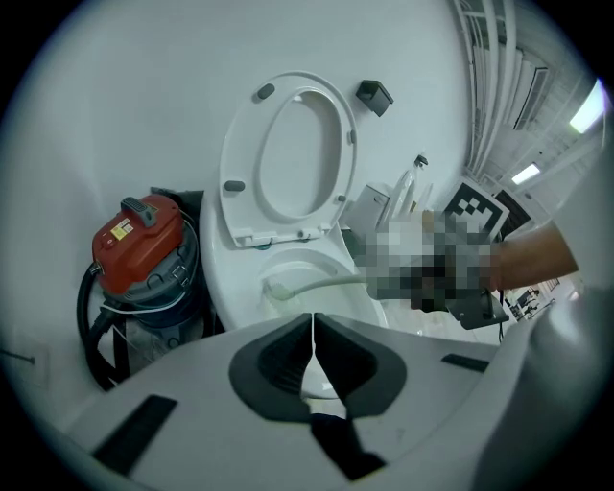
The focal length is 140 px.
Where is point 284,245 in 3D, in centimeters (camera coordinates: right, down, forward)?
(-7.6, 0.7, 41.4)

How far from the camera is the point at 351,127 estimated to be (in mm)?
334

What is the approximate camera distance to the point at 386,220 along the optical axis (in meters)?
0.776

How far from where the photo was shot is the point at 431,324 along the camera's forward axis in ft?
3.428

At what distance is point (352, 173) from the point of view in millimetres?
424

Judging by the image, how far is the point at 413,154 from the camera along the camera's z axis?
1.148 meters

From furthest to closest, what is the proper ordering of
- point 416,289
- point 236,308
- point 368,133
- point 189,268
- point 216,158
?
point 368,133 → point 216,158 → point 189,268 → point 236,308 → point 416,289

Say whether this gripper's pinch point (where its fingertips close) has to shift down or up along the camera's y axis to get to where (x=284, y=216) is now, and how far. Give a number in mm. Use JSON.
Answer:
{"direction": "up", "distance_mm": 120}

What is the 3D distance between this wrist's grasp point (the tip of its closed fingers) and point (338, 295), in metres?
0.386

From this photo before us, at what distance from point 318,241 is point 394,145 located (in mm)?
1088

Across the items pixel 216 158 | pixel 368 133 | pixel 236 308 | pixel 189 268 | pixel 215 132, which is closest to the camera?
pixel 236 308

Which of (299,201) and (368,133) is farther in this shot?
(368,133)

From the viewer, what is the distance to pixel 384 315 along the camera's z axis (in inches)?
14.37

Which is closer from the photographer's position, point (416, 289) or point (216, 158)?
point (416, 289)

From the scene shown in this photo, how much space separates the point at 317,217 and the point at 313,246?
0.097 meters

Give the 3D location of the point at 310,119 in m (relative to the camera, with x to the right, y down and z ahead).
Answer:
(-0.001, -0.299, 0.286)

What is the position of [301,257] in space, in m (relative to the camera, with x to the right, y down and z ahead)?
(-0.029, 0.046, 0.468)

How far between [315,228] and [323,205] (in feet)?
0.273

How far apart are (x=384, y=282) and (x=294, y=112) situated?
0.371 m

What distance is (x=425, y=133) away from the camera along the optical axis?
996mm

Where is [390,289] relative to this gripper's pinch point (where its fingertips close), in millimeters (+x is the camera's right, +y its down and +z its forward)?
(95, 5, 57)

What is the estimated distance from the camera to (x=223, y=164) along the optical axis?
210 millimetres

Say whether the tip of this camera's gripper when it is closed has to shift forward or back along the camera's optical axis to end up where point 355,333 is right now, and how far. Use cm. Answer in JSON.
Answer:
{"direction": "back", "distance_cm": 4.2}

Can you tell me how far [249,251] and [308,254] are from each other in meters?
0.190

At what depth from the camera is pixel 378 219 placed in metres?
0.804

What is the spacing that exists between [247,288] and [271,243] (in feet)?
0.448

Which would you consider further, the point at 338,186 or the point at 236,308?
the point at 338,186
